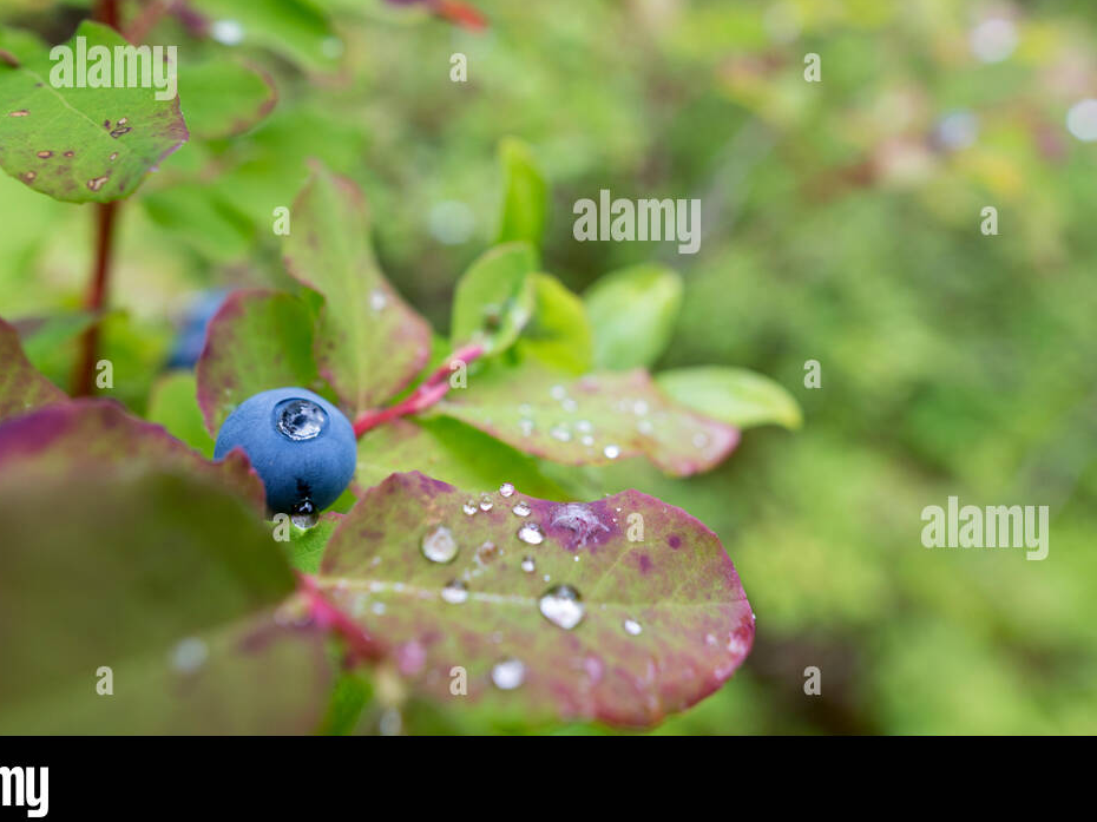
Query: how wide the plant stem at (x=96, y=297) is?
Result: 0.2 centimetres
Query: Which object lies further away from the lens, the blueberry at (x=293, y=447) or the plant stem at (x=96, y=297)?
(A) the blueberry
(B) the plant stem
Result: B
